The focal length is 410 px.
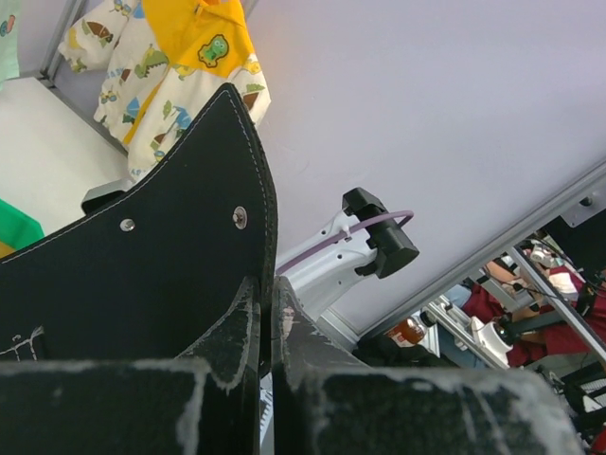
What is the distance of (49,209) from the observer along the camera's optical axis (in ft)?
2.243

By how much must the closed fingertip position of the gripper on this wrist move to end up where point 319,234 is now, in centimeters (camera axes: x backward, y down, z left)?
(-33.1, -1.1, -3.1)

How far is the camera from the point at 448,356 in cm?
147.7

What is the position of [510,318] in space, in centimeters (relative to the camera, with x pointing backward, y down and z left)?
(-155.5, 33.6, -75.9)

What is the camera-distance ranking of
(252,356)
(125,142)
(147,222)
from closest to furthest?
1. (252,356)
2. (147,222)
3. (125,142)

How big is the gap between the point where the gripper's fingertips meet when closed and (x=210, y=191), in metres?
0.041

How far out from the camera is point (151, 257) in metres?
0.172

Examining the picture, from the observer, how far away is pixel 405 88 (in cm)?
81.7

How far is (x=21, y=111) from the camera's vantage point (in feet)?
2.568

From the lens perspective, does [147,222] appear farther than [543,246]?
No

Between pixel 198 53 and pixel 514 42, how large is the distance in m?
0.565

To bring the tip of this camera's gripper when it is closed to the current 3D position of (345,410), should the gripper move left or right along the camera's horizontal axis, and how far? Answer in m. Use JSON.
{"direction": "right", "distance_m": 0.016}

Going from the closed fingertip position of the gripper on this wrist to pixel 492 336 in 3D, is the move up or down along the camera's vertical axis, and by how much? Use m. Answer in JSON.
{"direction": "down", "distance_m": 0.387}

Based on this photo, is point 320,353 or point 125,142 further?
point 125,142

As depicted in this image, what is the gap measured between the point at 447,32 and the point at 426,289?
549 mm

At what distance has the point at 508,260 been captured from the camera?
44.35 inches

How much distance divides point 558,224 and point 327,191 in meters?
0.541

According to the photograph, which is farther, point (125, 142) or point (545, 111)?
point (125, 142)

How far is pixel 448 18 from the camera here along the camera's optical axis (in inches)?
29.67

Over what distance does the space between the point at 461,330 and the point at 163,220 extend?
1.567 metres

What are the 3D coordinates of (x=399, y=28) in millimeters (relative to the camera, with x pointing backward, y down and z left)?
(-776, -370, -177)

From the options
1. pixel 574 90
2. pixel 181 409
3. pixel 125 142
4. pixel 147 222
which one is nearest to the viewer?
pixel 181 409

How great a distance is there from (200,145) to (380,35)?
73.2 centimetres

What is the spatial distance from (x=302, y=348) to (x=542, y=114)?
86.7 cm

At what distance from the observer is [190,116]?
76.2 cm

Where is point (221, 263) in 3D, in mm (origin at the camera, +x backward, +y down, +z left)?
(-156, 14, 32)

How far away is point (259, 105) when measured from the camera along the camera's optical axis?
0.700 m
